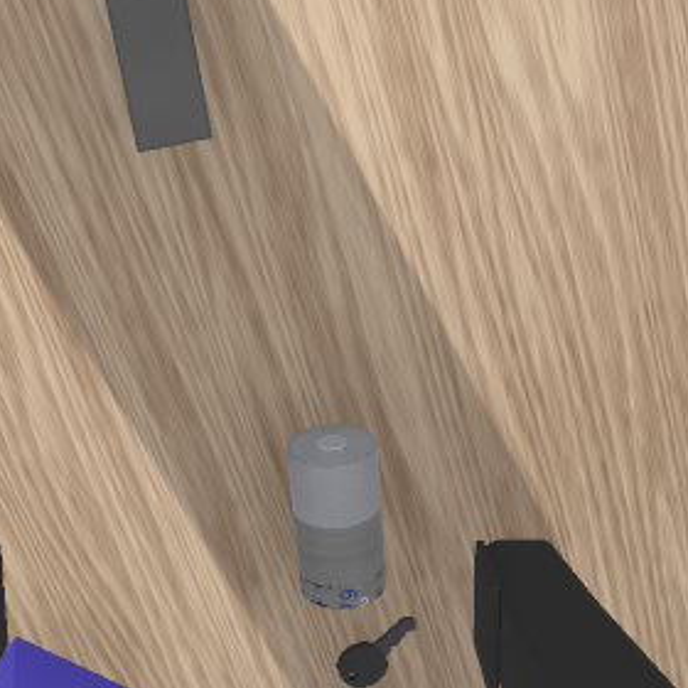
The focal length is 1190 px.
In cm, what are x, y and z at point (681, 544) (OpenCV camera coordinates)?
(14.1, 8.4, 50.2)

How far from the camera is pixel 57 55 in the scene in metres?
0.38

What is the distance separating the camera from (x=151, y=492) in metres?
0.44

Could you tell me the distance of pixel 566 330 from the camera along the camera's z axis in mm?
452

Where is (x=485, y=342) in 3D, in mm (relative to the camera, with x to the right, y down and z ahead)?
(53, 0, 446)

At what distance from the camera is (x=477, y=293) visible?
0.44 meters

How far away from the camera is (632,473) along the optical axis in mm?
483

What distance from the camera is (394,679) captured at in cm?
49.8

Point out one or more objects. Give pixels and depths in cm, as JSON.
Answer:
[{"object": "block", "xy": [158, 65], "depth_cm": 37.0}, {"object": "battery", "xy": [337, 514], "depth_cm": 42.3}, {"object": "key", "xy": [372, 654], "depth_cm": 48.6}]

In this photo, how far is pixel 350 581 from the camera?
43.4 cm

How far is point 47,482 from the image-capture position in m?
0.43
